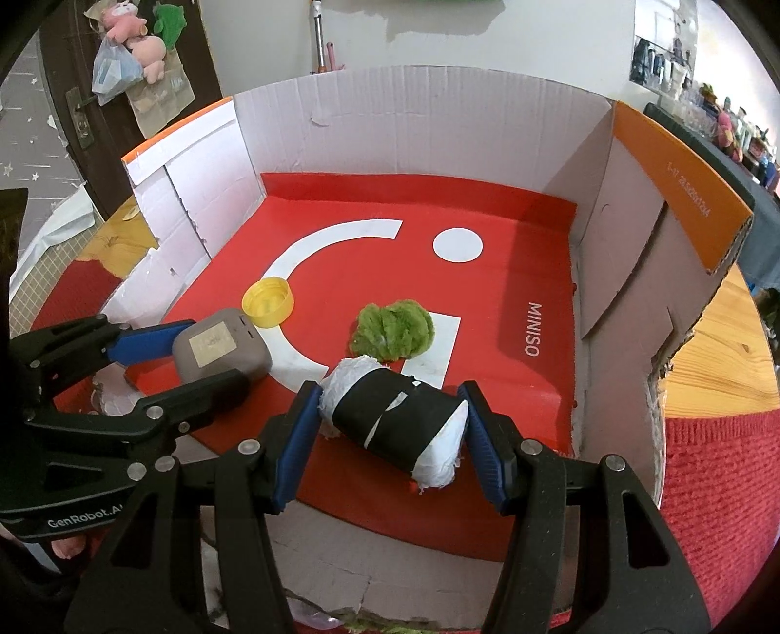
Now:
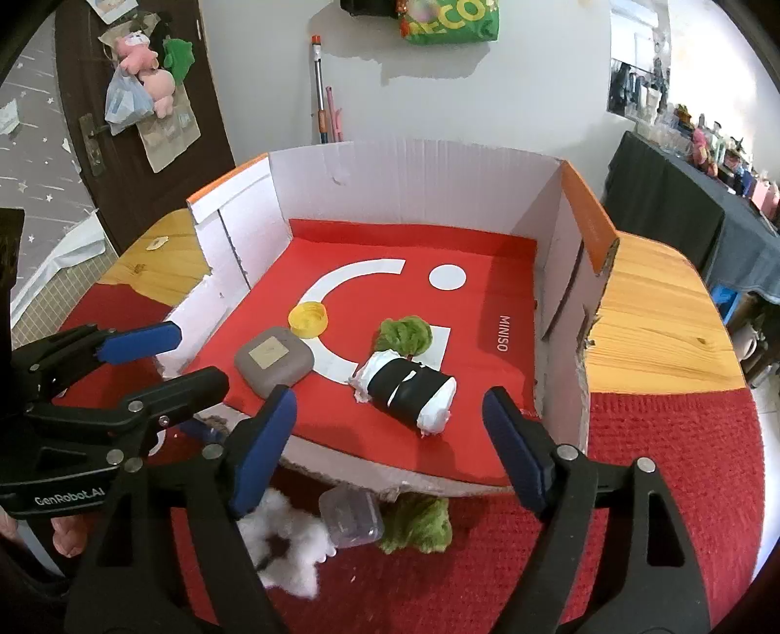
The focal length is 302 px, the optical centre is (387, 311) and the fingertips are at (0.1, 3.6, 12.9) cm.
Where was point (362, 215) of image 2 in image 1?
[349, 164]
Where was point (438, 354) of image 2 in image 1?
[442, 358]
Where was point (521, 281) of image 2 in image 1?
[556, 256]
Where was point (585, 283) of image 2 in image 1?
[671, 276]
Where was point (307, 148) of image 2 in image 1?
[279, 84]
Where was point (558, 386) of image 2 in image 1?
[607, 416]
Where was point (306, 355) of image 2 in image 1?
[259, 353]
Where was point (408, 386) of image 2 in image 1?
[395, 417]
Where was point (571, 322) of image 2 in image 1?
[637, 328]
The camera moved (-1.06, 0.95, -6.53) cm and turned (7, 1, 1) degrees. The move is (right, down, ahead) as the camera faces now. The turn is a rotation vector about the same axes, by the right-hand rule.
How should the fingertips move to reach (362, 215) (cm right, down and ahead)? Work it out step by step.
Match in image 1: (349, 164)
Lens distortion: too large to triangulate
Estimated depth ≈ 28.5 cm
Right of the camera ≈ -2.4 cm
Down from the camera ≈ -9.4 cm
Offset = (right, down, depth) − fingertips = (-2.4, -9.4, 28.5) − (0.1, 3.6, 12.9) = (-2.5, -13.0, 15.6) cm
Between the fingers? no
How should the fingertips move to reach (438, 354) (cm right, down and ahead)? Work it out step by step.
Match in image 1: (442, 358)
Lens distortion: small
With the camera's turn undone = (442, 358) rotated by (-7, -1, -1) degrees = (439, 396)
Shift in y = 396 − 354 = 42 px
Pixels from centre = 396 − 311 = 85 px
Depth = (focal length × move down − pixels from centre × move ahead) ÷ shift = (302 × 0.95 − 85 × (-6.53)) ÷ 42 = (286.9 − (-555.05)) ÷ 42 = 841.95 ÷ 42 = 20.0 cm
Right of the camera = (x − centre x) × depth ÷ focal length = (438 − 387) × 20.0 ÷ 302 = 3.4 cm
Down from the camera = (y − centre y) × depth ÷ focal length = (354 − 311) × 20.0 ÷ 302 = 2.8 cm
Offset = (right, down, depth) − fingertips = (3.4, 2.8, 20.0) − (0.1, 3.6, 12.9) = (3.3, -0.8, 7.1) cm
Between the fingers? no
